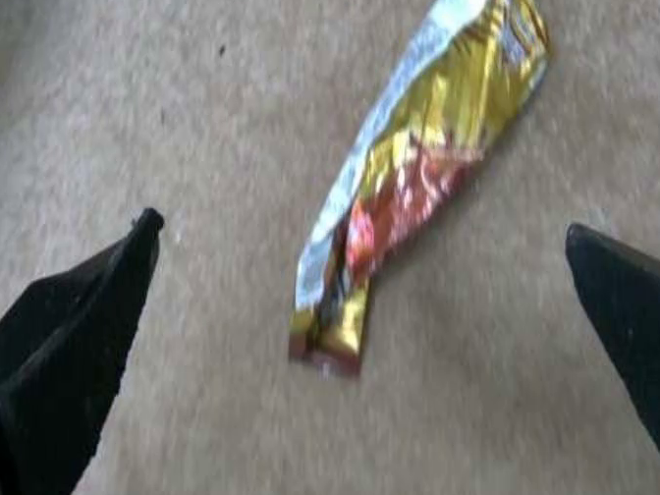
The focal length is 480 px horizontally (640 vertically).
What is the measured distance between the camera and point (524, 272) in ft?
0.79

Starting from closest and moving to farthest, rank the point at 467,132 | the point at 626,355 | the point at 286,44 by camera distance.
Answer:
the point at 626,355, the point at 467,132, the point at 286,44

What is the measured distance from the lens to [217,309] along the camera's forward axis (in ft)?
0.96

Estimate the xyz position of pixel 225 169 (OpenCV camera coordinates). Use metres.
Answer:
(-0.066, -0.037, 0.304)

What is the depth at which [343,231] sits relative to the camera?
245 millimetres

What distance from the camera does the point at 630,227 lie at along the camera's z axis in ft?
0.74

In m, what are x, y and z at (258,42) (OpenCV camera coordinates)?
(-0.046, -0.099, 0.308)

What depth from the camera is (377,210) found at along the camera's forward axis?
23.3cm

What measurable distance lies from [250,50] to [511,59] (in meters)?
0.16

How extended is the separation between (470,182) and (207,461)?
0.630ft

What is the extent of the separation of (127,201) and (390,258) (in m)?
0.18

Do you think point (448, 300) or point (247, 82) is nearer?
point (448, 300)

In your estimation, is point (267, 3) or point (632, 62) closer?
point (632, 62)

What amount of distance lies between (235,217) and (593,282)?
222 mm

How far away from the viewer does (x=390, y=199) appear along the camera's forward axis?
0.23 metres

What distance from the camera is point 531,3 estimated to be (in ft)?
0.74

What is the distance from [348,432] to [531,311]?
10.5cm

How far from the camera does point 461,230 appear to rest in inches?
9.92

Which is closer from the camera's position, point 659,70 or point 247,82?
point 659,70

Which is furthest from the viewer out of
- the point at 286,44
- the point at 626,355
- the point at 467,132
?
the point at 286,44

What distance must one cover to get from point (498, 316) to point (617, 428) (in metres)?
0.06

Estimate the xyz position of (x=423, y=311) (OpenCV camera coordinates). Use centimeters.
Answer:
(5.0, 2.5, 25.3)

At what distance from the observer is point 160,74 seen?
331 mm
